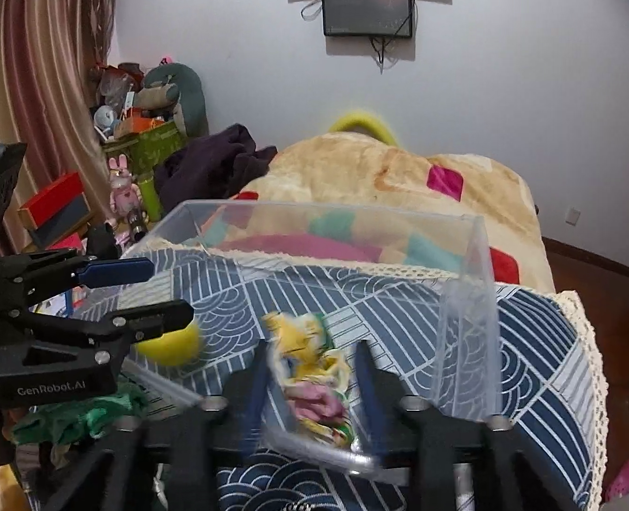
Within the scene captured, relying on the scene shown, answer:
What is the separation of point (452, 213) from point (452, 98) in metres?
0.965

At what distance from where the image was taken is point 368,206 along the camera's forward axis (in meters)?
0.206

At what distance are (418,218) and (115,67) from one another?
2092 mm

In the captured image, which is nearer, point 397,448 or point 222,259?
point 397,448

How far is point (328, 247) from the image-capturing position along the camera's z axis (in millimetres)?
245

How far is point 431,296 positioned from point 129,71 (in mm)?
2056

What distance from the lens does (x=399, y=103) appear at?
1.217 m

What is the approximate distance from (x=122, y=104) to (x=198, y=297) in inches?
72.55

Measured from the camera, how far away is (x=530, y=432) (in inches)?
4.42

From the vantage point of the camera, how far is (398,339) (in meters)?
0.195

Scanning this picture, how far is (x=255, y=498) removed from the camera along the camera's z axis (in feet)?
0.391

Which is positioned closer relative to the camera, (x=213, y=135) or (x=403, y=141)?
(x=213, y=135)

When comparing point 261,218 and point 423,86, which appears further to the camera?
point 423,86

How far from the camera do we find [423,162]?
625 millimetres

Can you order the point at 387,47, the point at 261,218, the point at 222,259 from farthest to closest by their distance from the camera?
the point at 387,47 → the point at 222,259 → the point at 261,218

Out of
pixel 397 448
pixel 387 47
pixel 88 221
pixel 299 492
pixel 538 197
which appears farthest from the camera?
pixel 538 197

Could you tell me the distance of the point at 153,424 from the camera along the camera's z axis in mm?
67

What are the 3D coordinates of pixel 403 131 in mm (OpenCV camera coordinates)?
(438, -622, 1297)

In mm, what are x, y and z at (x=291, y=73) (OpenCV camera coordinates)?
(-110, -936, 1271)

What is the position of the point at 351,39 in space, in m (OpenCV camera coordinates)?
(0.174, -1.026, 1.080)

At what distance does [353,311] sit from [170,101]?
166.9cm

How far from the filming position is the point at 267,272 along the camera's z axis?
271 millimetres

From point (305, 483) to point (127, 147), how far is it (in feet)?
5.388
